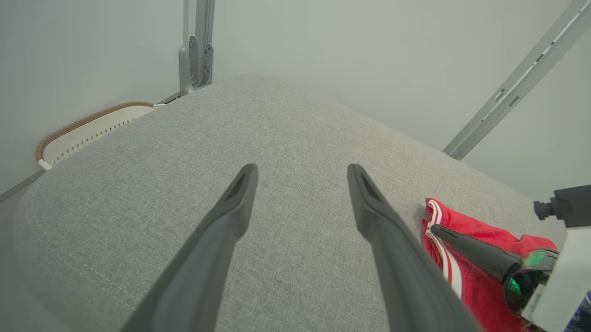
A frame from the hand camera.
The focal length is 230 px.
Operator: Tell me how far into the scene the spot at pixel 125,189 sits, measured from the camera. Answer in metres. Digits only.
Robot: 0.228
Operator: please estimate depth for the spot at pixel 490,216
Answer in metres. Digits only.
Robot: 0.347
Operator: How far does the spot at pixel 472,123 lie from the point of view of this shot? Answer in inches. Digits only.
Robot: 28.0
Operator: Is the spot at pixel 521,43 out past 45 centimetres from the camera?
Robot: Yes.
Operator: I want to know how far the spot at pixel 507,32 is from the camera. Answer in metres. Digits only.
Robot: 0.559
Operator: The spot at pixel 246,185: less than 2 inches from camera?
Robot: No.
